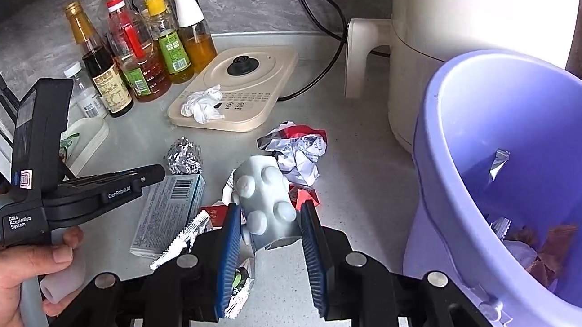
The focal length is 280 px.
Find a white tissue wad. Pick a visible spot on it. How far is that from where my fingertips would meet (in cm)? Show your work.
Where the fingertips would meet: at (270, 213), depth ≈ 12.9 cm
White tissue wad: at (202, 104), depth ≈ 37.2 cm
Forward = object depth − fingertip depth = 37.2 − 12.9 = 24.3 cm
Right of the fingertips ≈ -9.3 cm
Down from the fingertips ≈ -8.3 cm
Distance = √(forward² + right² + down²) = √(24.3² + (-9.3)² + (-8.3)²) = 27.3 cm
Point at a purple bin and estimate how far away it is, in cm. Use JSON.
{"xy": [486, 102], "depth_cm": 15.7}
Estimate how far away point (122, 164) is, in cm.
39.1
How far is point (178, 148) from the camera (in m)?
0.341
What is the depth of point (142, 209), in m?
0.316
